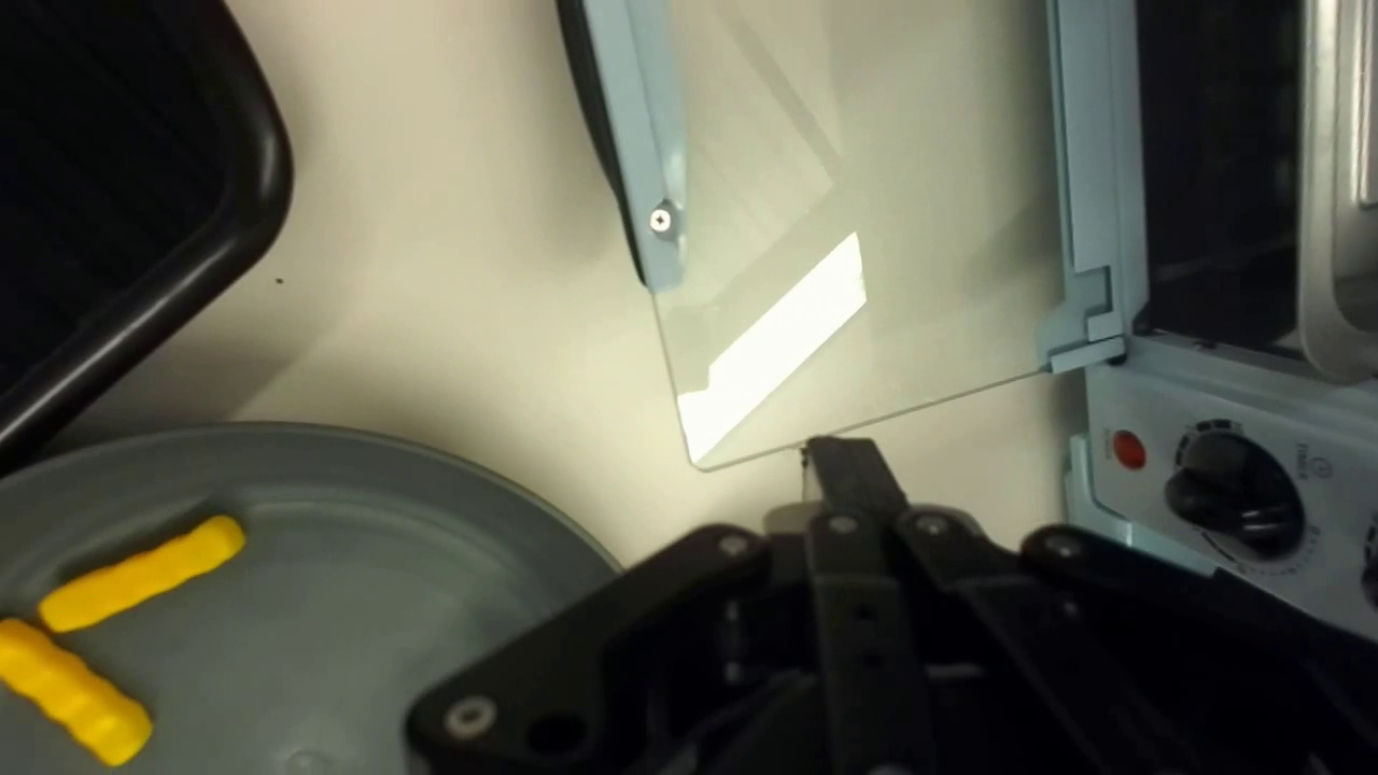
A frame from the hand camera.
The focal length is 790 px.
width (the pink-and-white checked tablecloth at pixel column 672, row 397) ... Not visible
